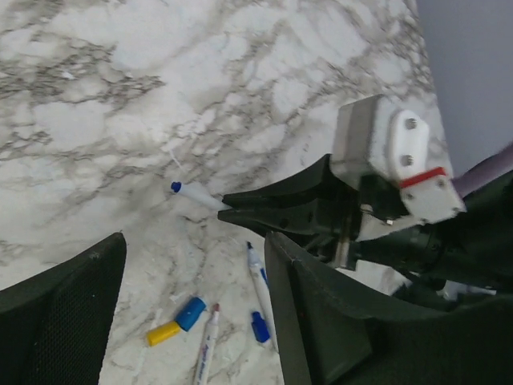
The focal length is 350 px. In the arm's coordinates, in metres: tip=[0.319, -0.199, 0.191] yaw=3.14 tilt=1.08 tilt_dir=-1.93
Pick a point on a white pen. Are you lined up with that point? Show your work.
White pen: at (256, 268)
Spot straight below the gripper: (87, 235)
Gap right in the image ≈ 0.178 m
Gap up in the image ≈ -0.037 m
Image right, in the arm's axes = (cos(yaw), sin(yaw)) = (cos(3.14), sin(3.14)) = (-1.000, 0.002)
Image up, in the arm's axes = (-sin(yaw), cos(yaw)) = (-0.002, -1.000)
Move = gap right × image right + gap up × image up = 0.178 × (-1.000, 0.002) + (-0.037) × (-0.002, -1.000) = (-0.178, 0.037) m
New position = tip + move = (0.319, -0.199) + (-0.178, 0.037) = (0.141, -0.162) m
Distance to move = √((-0.178)² + 0.037²) = 0.182 m
Lined up (within 0.02 m)? 0.182 ≥ 0.02, so no
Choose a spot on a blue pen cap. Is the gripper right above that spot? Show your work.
Blue pen cap: at (187, 316)
Spot straight below the gripper: (87, 235)
Gap right in the image ≈ 0.092 m
Gap up in the image ≈ -0.077 m
Image right, in the arm's axes = (cos(yaw), sin(yaw)) = (cos(3.14), sin(3.14)) = (-1.000, 0.002)
Image up, in the arm's axes = (-sin(yaw), cos(yaw)) = (-0.002, -1.000)
Move = gap right × image right + gap up × image up = 0.092 × (-1.000, 0.002) + (-0.077) × (-0.002, -1.000) = (-0.092, 0.077) m
New position = tip + move = (0.319, -0.199) + (-0.092, 0.077) = (0.227, -0.122) m
Distance to move = √((-0.092)² + 0.077²) = 0.120 m
Lined up (within 0.02 m)? 0.120 ≥ 0.02, so no
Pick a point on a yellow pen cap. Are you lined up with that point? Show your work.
Yellow pen cap: at (167, 330)
Spot straight below the gripper: (87, 235)
Gap right in the image ≈ 0.072 m
Gap up in the image ≈ -0.088 m
Image right, in the arm's axes = (cos(yaw), sin(yaw)) = (cos(3.14), sin(3.14)) = (-1.000, 0.002)
Image up, in the arm's axes = (-sin(yaw), cos(yaw)) = (-0.002, -1.000)
Move = gap right × image right + gap up × image up = 0.072 × (-1.000, 0.002) + (-0.088) × (-0.002, -1.000) = (-0.072, 0.088) m
New position = tip + move = (0.319, -0.199) + (-0.072, 0.088) = (0.247, -0.111) m
Distance to move = √((-0.072)² + 0.088²) = 0.114 m
Lined up (within 0.02 m)? 0.114 ≥ 0.02, so no
